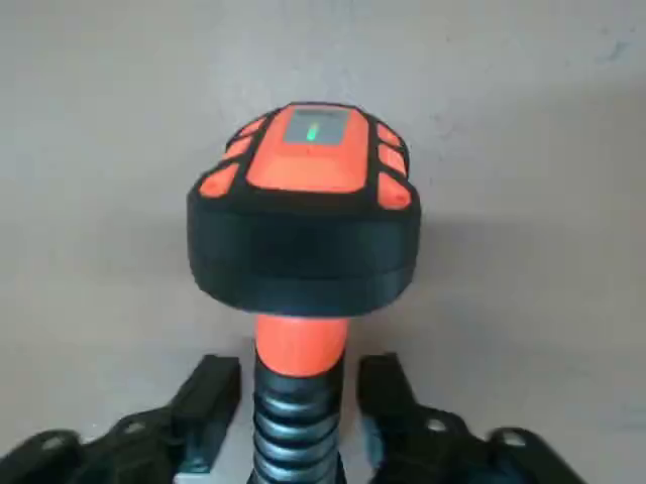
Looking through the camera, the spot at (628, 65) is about 170 millimeters away.
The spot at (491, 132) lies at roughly 176 millimeters from the camera.
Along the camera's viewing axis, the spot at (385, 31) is 171 millimeters out.
